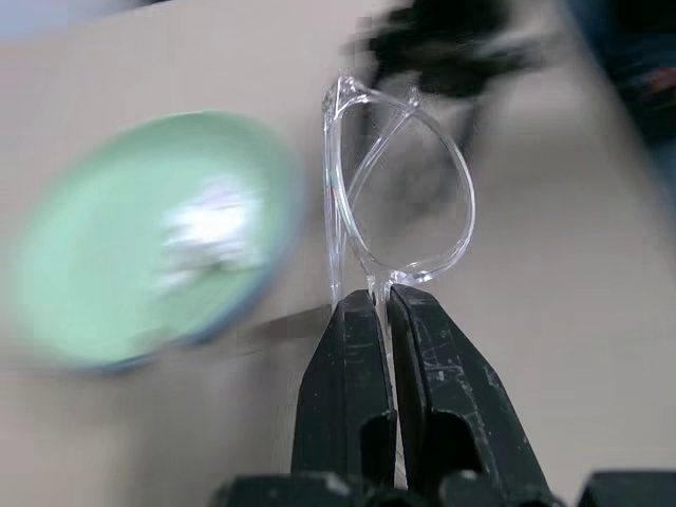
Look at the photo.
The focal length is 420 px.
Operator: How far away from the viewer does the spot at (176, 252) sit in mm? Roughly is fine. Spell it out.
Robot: Two hundred sixty millimetres
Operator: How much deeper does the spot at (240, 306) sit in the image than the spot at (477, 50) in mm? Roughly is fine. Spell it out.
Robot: Forty-five millimetres
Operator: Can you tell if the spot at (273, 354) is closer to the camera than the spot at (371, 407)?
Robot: Nope
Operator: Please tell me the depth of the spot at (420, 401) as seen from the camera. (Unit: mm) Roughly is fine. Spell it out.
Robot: Sixty-three millimetres
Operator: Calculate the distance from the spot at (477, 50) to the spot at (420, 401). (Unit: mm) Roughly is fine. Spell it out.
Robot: One hundred seventy-seven millimetres
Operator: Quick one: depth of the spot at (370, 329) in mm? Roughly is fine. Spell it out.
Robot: Seventy-seven millimetres
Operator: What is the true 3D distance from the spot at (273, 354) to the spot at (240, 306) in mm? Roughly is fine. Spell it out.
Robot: Thirty-four millimetres
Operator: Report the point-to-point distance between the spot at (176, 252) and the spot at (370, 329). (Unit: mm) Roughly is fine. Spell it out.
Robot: Two hundred twelve millimetres
